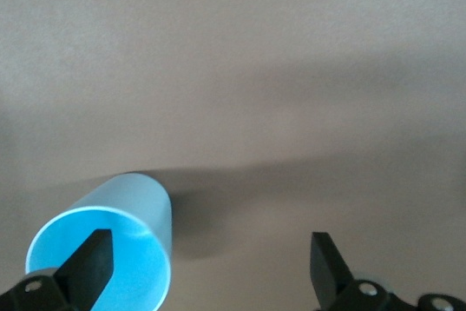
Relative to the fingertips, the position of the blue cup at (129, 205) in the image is higher.
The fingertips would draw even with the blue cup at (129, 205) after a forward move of 1.0 inches.
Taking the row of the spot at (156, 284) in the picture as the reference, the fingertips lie above it.
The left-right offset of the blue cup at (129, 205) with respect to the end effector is 1.9 inches to the left.
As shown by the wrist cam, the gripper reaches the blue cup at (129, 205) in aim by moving up.
